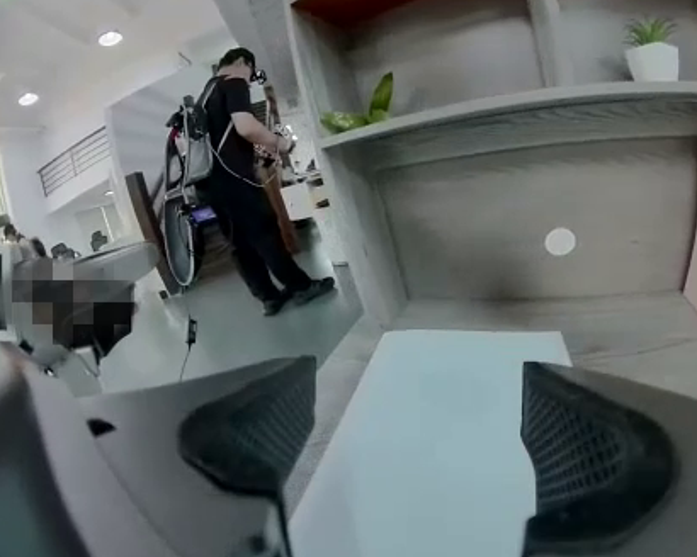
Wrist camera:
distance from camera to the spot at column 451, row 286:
48 cm.
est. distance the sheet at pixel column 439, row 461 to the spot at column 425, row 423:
4 cm.
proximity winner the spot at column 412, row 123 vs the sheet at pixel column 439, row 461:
The sheet at pixel column 439, row 461.
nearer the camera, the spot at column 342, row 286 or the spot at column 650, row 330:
The spot at column 650, row 330.
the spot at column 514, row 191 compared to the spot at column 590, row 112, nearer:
The spot at column 590, row 112.
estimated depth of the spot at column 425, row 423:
23 cm.
